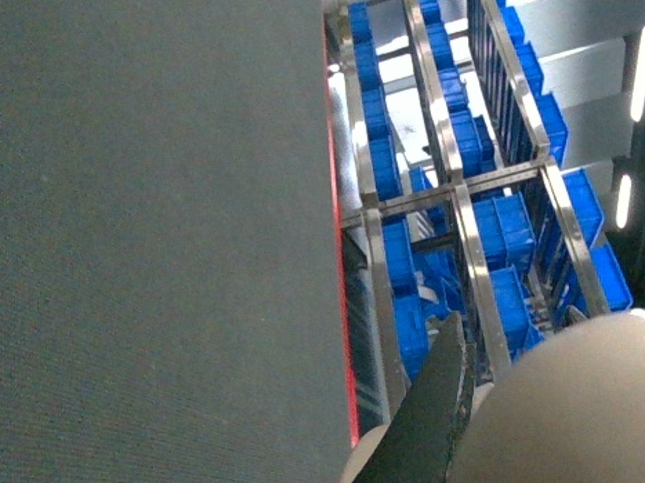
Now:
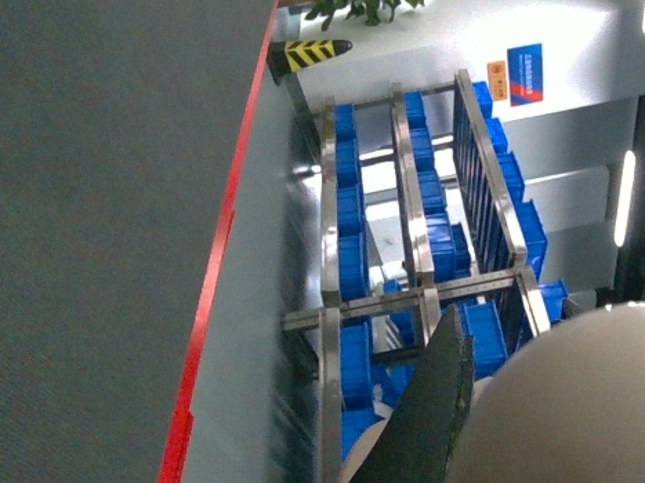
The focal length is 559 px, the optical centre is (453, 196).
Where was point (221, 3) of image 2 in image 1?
[294, 12]
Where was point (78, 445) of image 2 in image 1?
[316, 395]
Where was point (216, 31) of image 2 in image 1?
[297, 43]
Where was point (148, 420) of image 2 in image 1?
[336, 370]
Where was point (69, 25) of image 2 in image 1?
[244, 117]
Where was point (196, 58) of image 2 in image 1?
[295, 81]
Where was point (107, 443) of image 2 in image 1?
[326, 390]
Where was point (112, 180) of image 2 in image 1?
[287, 218]
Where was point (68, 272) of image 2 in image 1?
[288, 294]
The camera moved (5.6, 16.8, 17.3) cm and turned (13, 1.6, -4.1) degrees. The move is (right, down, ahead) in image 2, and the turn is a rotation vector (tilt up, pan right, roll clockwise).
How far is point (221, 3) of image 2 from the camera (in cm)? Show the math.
In image 1: (294, 12)
Lens distortion: small
With the camera's turn undone = (294, 12) rotated by (-13, -1.6, 4.1) degrees = (294, 133)
Disparity in y = 133 - 3 = 130 px
Pixels from centre = 133 - 196 = -63 px
Depth = (focal length × move down - pixels from centre × move ahead) / disparity = (559 × 16.8 - (-63) × 17.3) / 130 = (9391.2 - (-1089.9)) / 130 = 10481.1 / 130 = 80.6 cm
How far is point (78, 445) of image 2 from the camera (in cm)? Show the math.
In image 1: (316, 395)
Lens distortion: small
With the camera's turn undone = (316, 395) rotated by (-13, -1.6, 4.1) degrees = (262, 543)
Disparity in x = 262 - 78 = 184 px
Pixels from centre = 262 - 453 = -191 px
Depth = (focal length × move right - pixels from centre × move ahead) / disparity = (559 × 5.6 - (-191) × 17.3) / 184 = (3130.4 - (-3304.3)) / 184 = 6434.7 / 184 = 35.0 cm
